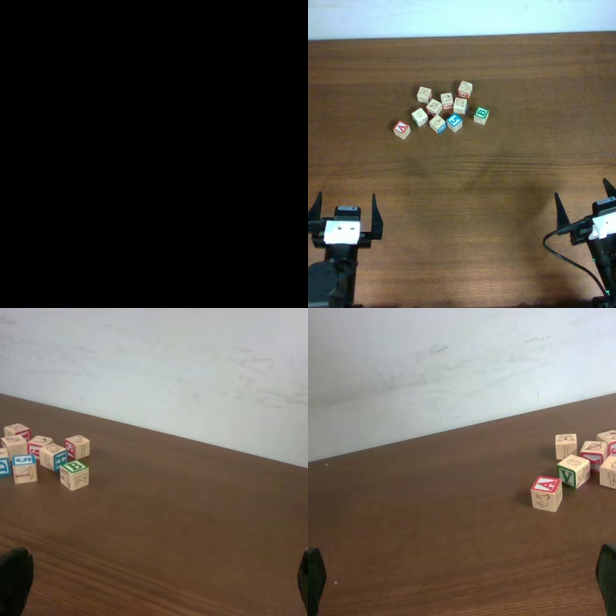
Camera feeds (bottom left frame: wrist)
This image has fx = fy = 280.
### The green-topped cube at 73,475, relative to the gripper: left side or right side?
left

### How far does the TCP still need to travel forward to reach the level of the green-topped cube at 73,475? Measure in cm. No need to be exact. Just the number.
28

